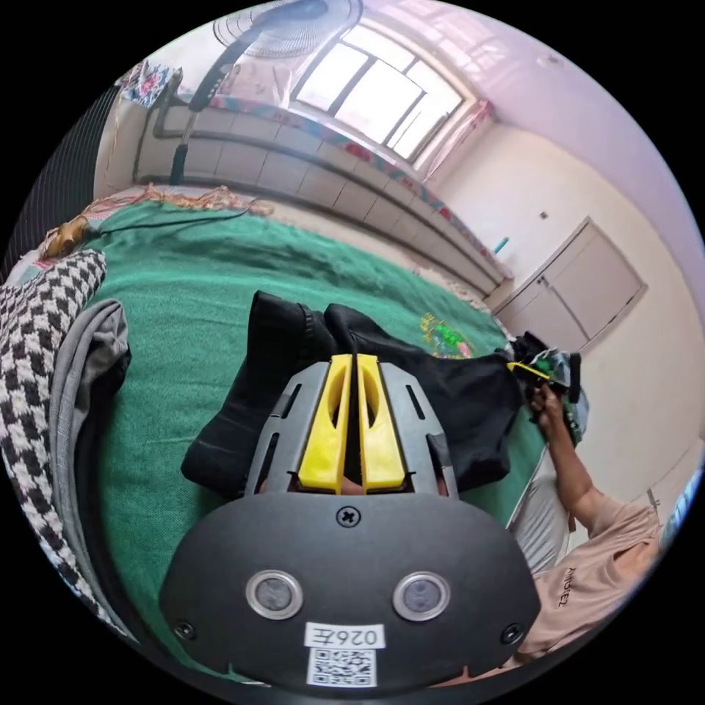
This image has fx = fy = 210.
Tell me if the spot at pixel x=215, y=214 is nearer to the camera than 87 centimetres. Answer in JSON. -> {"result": true}
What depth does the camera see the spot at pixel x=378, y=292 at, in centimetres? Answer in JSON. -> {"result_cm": 60.0}
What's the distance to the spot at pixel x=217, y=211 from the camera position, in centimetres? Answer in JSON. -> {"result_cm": 41.2}
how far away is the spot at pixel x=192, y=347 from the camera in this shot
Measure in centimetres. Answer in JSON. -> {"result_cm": 24.0}
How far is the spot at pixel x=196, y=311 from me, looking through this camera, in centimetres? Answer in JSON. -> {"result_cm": 27.1}
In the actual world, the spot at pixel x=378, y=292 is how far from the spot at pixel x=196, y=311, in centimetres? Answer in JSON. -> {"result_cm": 47.9}
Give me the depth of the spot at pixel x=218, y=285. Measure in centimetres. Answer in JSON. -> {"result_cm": 32.2}
